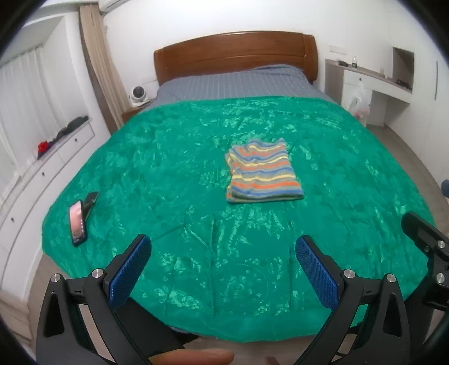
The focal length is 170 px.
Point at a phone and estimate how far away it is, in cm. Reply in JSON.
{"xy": [77, 221], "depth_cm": 39.9}
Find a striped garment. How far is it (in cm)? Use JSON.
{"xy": [263, 171], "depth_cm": 44.8}
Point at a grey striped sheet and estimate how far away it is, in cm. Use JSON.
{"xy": [238, 81], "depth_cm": 129.0}
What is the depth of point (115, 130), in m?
1.902
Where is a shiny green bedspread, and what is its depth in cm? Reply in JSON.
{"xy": [196, 196], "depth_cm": 43.7}
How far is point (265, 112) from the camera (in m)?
0.804
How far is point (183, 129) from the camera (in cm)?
75.7
